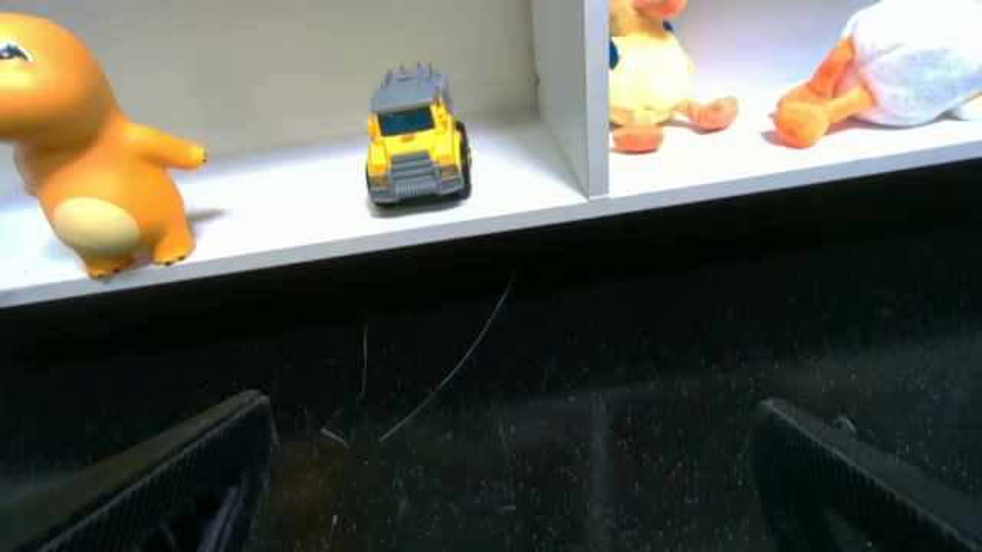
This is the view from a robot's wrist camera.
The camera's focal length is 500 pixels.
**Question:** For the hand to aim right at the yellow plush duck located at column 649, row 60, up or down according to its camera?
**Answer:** up

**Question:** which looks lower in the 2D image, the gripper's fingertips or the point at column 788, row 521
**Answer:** the point at column 788, row 521

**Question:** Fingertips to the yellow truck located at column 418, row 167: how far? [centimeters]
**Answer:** 22.1 cm

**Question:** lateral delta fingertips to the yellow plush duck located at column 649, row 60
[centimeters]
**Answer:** 9.7 cm right

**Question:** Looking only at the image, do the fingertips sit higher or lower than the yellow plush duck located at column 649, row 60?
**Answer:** lower

